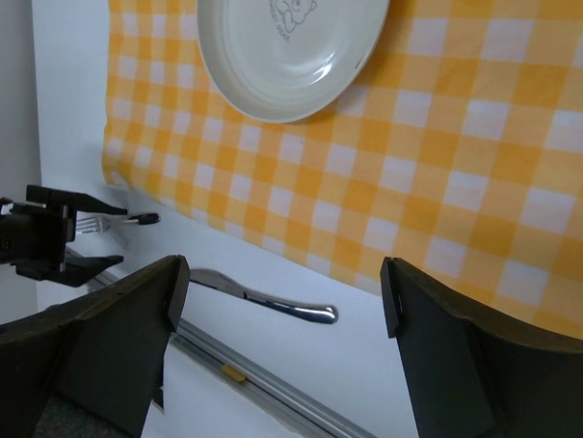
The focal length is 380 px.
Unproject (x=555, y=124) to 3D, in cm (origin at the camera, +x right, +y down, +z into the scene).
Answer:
(16.7, -5.9, 23.3)

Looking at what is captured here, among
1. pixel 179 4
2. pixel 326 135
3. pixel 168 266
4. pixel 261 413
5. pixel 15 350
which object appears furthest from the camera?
pixel 261 413

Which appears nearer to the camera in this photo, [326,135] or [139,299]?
[139,299]

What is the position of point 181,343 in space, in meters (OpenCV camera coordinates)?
(-0.150, 0.171, 0.519)

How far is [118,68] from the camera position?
477 mm

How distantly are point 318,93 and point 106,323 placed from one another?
0.896ft

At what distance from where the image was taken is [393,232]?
0.300 m

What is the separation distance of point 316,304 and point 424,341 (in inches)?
10.69

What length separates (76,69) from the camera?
0.555 metres

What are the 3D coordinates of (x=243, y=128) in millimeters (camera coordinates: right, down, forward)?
(-48, -91, 380)

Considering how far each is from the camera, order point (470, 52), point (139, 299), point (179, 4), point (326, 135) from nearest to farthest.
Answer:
point (139, 299)
point (470, 52)
point (326, 135)
point (179, 4)

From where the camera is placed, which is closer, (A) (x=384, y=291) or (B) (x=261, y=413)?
(A) (x=384, y=291)

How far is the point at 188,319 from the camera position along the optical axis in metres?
0.499

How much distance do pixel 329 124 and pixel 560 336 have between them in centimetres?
27.3

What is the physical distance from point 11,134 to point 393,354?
0.701 meters

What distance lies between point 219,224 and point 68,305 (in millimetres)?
314

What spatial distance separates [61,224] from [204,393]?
0.275 m

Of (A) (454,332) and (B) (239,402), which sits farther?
(B) (239,402)

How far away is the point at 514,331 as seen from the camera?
0.250 ft

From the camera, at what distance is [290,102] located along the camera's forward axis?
0.341m

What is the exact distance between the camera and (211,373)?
1.574 feet

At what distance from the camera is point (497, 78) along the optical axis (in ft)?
0.809

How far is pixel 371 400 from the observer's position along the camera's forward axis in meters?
0.355
